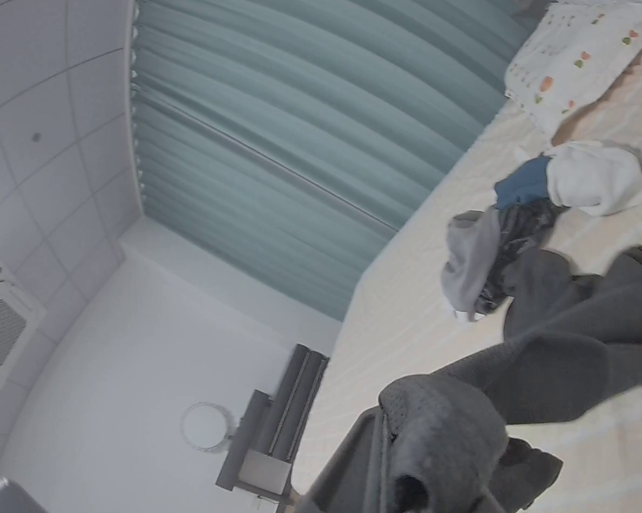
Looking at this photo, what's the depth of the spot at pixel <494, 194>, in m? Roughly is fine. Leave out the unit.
0.71
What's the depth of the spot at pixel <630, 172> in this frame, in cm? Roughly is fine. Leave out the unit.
23
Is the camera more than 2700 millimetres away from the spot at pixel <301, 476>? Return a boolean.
False
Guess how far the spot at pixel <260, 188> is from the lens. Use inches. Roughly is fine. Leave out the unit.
91
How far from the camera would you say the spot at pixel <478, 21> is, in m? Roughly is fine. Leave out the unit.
0.98
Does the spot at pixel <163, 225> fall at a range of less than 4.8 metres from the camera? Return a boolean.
True
